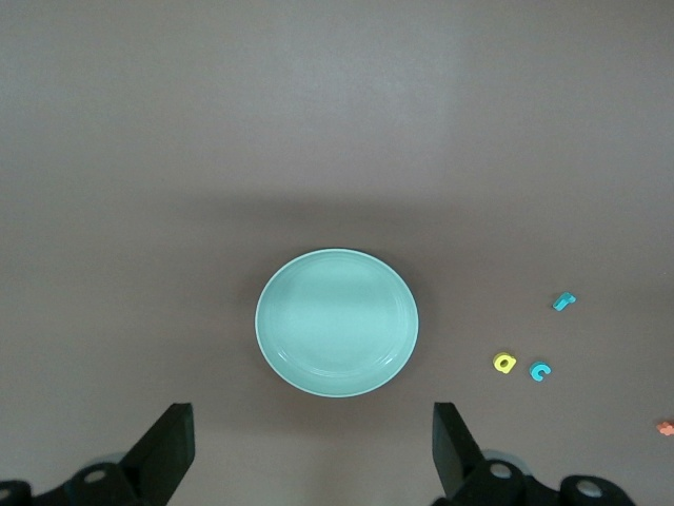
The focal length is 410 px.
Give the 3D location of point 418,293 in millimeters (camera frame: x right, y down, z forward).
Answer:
(98, 45, 512)

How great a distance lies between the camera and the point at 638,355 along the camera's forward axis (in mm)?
534

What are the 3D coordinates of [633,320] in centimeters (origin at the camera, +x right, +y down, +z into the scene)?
(37.7, 8.1, 52.0)

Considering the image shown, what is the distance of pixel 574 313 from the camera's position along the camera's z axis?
0.518 metres

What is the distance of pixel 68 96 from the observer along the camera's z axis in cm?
45.1

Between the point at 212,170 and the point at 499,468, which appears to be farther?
the point at 212,170

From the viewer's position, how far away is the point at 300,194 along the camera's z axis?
479mm

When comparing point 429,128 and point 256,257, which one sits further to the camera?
point 256,257

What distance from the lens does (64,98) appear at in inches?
17.76

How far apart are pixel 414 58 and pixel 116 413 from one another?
59.8 centimetres

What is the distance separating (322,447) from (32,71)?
22.97 inches

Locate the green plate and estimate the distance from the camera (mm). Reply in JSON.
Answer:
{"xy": [337, 322], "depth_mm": 520}

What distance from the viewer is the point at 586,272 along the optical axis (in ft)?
1.649

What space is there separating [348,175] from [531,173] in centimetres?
21.2

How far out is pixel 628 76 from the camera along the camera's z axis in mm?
440

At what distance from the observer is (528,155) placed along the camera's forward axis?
464 millimetres

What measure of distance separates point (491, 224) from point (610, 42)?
8.81 inches

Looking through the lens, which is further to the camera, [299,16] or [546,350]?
[546,350]
